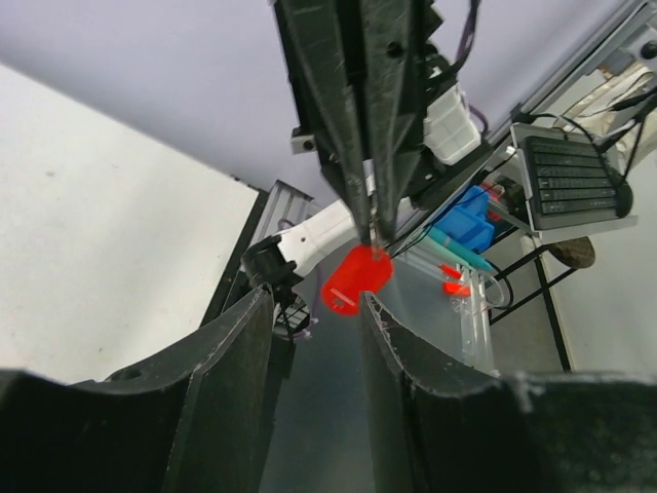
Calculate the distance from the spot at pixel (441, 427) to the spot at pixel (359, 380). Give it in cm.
69.2
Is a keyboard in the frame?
Yes
